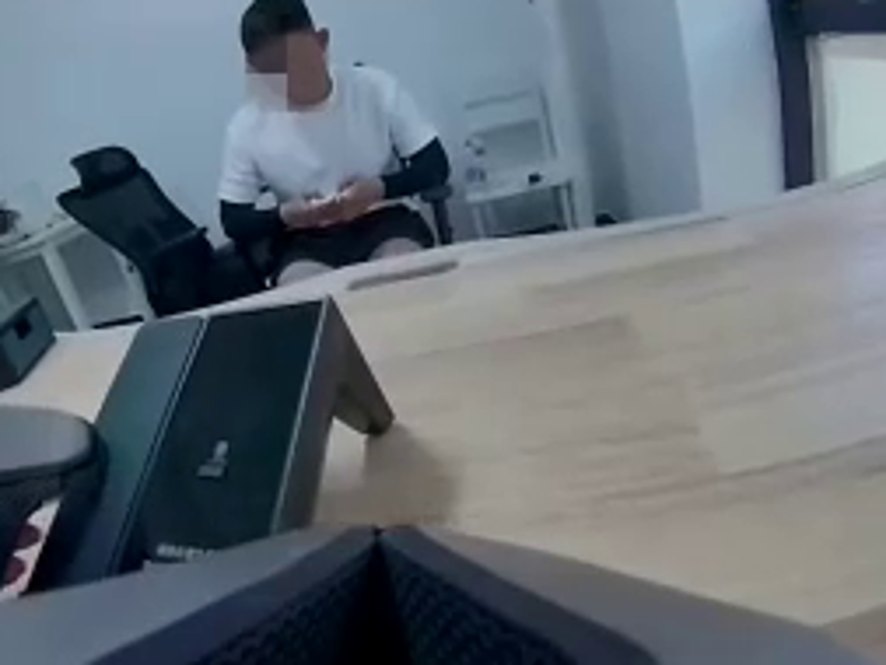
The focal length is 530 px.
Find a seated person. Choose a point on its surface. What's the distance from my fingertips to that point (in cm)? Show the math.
Where the fingertips would meet: at (347, 525), depth ≈ 10.7 cm
Seated person: at (316, 176), depth ≈ 134.1 cm
Ahead = object depth − fingertip depth = 134.1 − 10.7 = 123.4 cm
Right of the fingertips ≈ -15.5 cm
Down from the fingertips ≈ -30.7 cm
Straight-line distance = √(ahead² + right² + down²) = √(123.4² + (-15.5)² + (-30.7)²) = 128.1 cm
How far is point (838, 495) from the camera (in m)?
0.161
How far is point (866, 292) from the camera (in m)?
0.265
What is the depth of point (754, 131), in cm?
113.4
